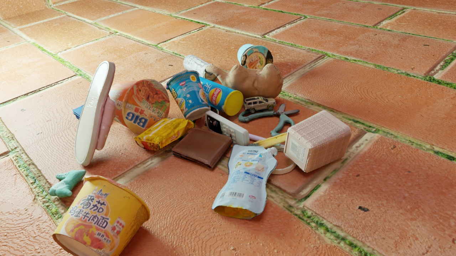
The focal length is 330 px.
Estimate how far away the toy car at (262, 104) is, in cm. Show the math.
Opposite edges: (243, 106), (275, 101)
Physical size ≈ 8.9 cm
Apparent size = √((275 − 243)² + (106 − 101)²) = 32 px
Depth = focal length × physical size / apparent size = 330 × 8.9 / 32 = 91.8 cm
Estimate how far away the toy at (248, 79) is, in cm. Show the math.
Opposite edges: (206, 71), (279, 69)
Physical size ≈ 21.0 cm
Apparent size = √((279 − 206)² + (71 − 69)²) = 73 px
Depth = focal length × physical size / apparent size = 330 × 21.0 / 73 = 94.9 cm
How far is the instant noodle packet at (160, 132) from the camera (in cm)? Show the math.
Opposite edges: (142, 147), (185, 119)
Physical size ≈ 13.2 cm
Apparent size = √((185 − 142)² + (147 − 119)²) = 51 px
Depth = focal length × physical size / apparent size = 330 × 13.2 / 51 = 85.4 cm
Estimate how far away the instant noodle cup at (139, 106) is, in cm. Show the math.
Opposite edges: (109, 97), (169, 97)
Physical size ≈ 16.2 cm
Apparent size = 169 − 109 = 60 px
Depth = focal length × physical size / apparent size = 330 × 16.2 / 60 = 89.1 cm
